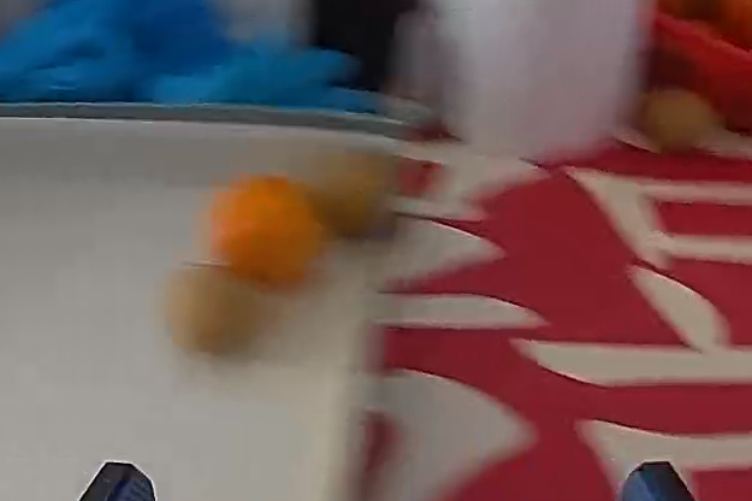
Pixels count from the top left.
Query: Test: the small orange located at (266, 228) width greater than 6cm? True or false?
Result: false
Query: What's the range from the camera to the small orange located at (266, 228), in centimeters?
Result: approximately 21.2cm
